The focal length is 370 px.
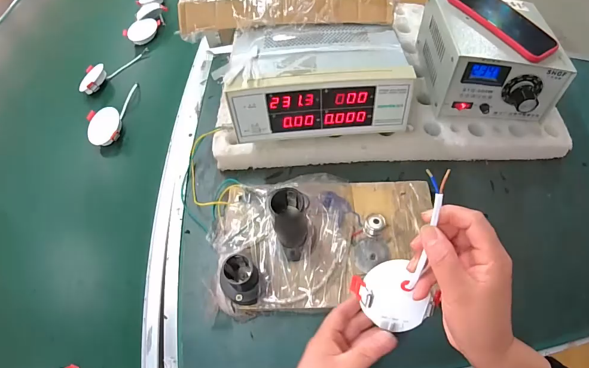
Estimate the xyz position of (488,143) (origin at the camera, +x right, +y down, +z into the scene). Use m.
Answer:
(0.280, -0.063, 0.480)

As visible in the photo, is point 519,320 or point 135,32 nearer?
point 519,320

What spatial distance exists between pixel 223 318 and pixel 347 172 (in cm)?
25.4

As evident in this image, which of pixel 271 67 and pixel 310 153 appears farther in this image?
pixel 310 153

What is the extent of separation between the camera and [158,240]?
1.636ft

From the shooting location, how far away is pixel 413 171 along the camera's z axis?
499 millimetres

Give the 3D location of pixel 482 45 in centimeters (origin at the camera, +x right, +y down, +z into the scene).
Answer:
(23.3, -18.5, 40.4)

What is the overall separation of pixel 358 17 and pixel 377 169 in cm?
21.4

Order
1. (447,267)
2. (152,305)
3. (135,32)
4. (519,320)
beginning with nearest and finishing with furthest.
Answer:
1. (447,267)
2. (519,320)
3. (152,305)
4. (135,32)

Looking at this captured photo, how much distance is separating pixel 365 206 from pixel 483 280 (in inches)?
9.17

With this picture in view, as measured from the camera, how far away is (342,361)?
0.30 meters

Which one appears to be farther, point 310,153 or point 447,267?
point 310,153

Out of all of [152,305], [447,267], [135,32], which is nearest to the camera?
[447,267]

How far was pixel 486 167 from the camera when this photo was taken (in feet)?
1.63

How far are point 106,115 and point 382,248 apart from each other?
1.782 feet

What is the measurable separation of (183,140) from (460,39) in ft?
1.43

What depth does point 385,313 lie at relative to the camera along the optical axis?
32.2cm

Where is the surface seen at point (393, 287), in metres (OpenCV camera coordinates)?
(0.091, 0.097, 0.325)

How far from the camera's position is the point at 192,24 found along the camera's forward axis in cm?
46.4

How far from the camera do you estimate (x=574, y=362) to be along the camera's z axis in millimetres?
906

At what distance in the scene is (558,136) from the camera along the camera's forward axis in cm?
47.0

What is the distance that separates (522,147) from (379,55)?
270 mm

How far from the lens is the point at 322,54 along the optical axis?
0.41 meters
